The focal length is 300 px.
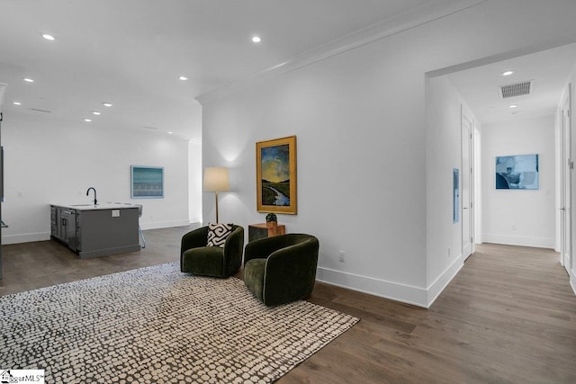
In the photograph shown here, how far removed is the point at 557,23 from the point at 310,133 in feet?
8.30

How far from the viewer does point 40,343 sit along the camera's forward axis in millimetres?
2352

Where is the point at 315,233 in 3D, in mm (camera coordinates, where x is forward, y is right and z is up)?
(3980, 367, -553)

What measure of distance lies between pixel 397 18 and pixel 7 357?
4.43m

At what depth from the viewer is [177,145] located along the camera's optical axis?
9875mm

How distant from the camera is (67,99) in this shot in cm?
585

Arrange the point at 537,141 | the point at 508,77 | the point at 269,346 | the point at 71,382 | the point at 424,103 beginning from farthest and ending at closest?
1. the point at 537,141
2. the point at 508,77
3. the point at 424,103
4. the point at 269,346
5. the point at 71,382

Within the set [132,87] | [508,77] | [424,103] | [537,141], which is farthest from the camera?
[537,141]

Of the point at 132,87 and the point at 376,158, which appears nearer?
the point at 376,158

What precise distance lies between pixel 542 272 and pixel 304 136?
406 cm

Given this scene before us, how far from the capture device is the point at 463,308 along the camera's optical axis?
3070 millimetres

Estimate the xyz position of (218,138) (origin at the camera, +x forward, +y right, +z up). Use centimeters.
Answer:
(536, -125, 97)

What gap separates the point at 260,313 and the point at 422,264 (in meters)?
1.73

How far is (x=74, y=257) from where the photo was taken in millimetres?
5461

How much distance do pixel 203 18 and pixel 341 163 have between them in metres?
2.20

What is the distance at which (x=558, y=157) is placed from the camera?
5539 millimetres

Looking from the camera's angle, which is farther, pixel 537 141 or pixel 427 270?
pixel 537 141

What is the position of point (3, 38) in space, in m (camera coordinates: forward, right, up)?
(3.50, -3.34, 1.81)

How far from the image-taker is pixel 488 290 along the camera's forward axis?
3631 millimetres

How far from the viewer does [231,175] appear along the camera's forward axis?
513 centimetres

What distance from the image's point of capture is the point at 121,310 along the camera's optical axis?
118 inches

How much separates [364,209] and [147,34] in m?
3.22
